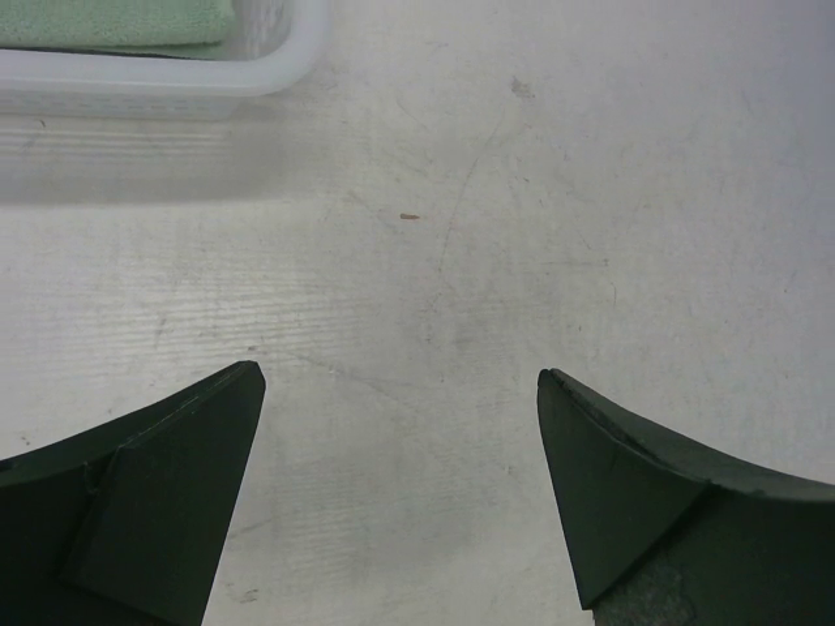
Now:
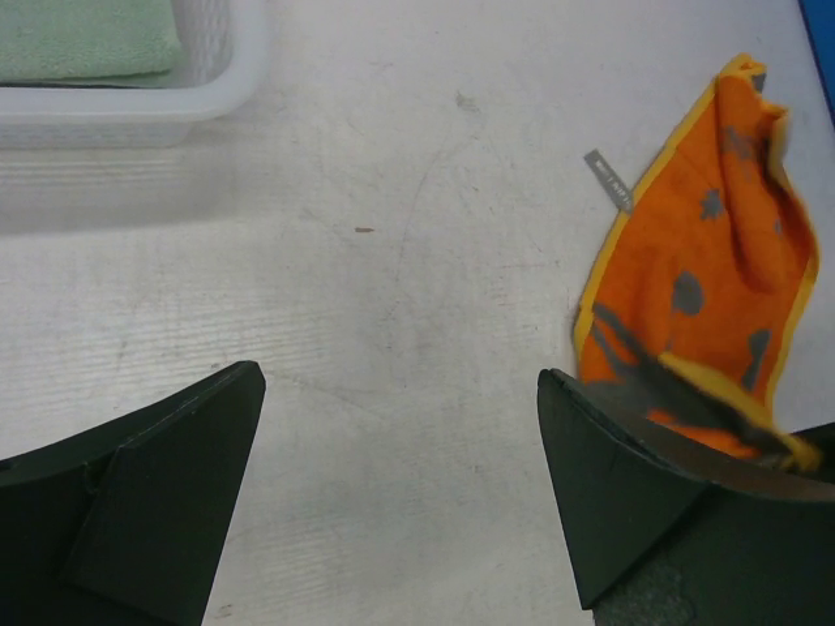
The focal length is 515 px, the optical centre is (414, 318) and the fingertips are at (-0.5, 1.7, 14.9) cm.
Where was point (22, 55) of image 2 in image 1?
[76, 20]
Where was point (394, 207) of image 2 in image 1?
[441, 195]
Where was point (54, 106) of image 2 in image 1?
[106, 74]
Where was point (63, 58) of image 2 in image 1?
[116, 24]
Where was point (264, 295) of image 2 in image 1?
[304, 279]
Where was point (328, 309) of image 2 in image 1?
[368, 297]
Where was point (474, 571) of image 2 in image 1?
[501, 574]
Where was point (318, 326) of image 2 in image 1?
[358, 314]
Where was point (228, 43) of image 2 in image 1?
[285, 16]
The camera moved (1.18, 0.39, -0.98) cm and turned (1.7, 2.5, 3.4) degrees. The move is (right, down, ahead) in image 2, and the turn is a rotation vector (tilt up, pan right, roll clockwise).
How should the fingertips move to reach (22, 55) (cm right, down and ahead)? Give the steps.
Match in image 1: (76, 20)
Lens distortion: small, but the parallax is too slight for a reliable depth
Depth ≈ 23.7 cm
Right of the camera ≈ -18.3 cm
Down from the camera ≈ -12.3 cm
From the fingertips = (right, down, depth) - fingertips = (-18.3, -12.3, 23.7) - (-0.5, 1.7, 14.9) = (-17.8, -14.0, 8.8) cm
Would the fingertips close on that exact spot? no
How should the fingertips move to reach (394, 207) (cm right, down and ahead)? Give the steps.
Match in image 1: (441, 195)
Lens distortion: small
With the camera's turn undone = (441, 195) rotated by (-1.7, -2.5, -3.4) degrees = (412, 210)
Shift in x = 412 - 394 = 18 px
Pixels from centre = 412 - 414 = -2 px
Depth = (focal length · move right - pixels from centre · move ahead) / shift = (515 · 1.18 - (-2) · (-0.98)) / 18 = (607.7 - 1.96) / 18 = 605.74 / 18 = 33.7 cm
Right of the camera = (x - centre x) · depth / focal length = (394 - 414) · 33.7 / 515 = -1.3 cm
Down from the camera = (y - centre y) · depth / focal length = (207 - 318) · 33.7 / 515 = -7.3 cm
From the fingertips = (right, down, depth) - fingertips = (-1.3, -7.3, 33.7) - (-0.5, 1.7, 14.9) = (-0.8, -9.0, 18.8) cm
Would the fingertips close on that exact spot? no
